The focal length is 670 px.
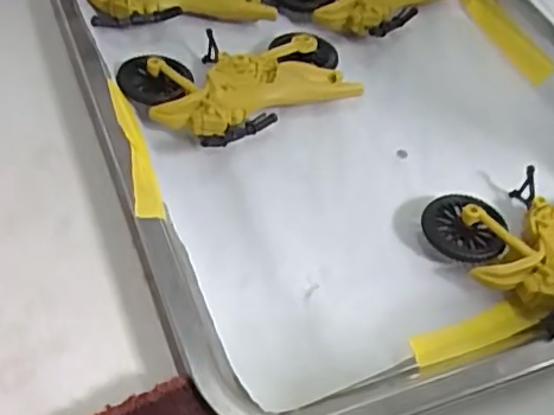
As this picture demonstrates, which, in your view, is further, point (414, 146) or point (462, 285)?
point (414, 146)

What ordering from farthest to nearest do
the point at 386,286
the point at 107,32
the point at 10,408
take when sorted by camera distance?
the point at 107,32
the point at 386,286
the point at 10,408

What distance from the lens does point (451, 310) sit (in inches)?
11.46

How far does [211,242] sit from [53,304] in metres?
0.075

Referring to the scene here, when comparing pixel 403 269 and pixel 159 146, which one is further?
pixel 159 146

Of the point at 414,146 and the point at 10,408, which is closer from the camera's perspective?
the point at 10,408

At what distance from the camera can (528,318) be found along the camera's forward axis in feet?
0.969

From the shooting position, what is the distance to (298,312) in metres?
0.283

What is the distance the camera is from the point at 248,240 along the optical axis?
0.309 metres

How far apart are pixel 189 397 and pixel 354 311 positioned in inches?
3.36

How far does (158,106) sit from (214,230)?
0.068 meters

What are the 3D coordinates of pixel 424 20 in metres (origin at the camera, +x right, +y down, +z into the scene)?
(0.087, -0.109, 0.411)

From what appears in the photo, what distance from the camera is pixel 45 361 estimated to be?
25.8 cm

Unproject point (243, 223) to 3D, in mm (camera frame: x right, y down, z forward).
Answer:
(-16, 8, 314)

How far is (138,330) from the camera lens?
27.1 cm

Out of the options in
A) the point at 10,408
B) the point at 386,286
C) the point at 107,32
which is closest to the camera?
the point at 10,408

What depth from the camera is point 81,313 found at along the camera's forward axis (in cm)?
27.3

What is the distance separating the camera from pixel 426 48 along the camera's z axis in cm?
40.1

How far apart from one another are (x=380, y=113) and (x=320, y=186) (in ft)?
0.205

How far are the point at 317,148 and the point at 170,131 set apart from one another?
75mm

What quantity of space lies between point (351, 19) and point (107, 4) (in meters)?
0.137

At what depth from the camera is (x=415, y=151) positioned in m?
0.351

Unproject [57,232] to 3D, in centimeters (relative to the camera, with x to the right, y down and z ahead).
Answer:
(-10.1, 1.2, 30.3)
